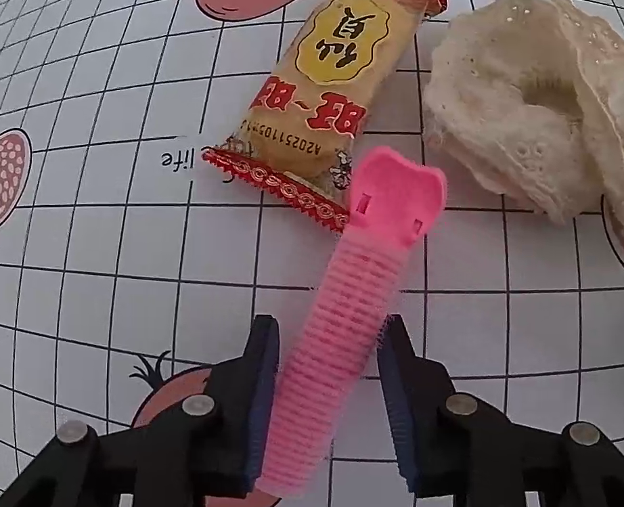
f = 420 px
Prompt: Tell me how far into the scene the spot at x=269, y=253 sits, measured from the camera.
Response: Somewhere near 5.8 in.

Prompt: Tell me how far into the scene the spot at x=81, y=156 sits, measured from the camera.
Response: Somewhere near 6.6 in.

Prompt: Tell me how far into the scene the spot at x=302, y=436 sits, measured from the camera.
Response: Somewhere near 4.7 in.

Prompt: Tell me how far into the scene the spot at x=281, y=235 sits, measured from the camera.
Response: Somewhere near 5.8 in.

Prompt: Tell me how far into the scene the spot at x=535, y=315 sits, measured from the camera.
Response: Somewhere near 5.2 in.

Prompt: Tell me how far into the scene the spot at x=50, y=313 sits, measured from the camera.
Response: Somewhere near 6.0 in.

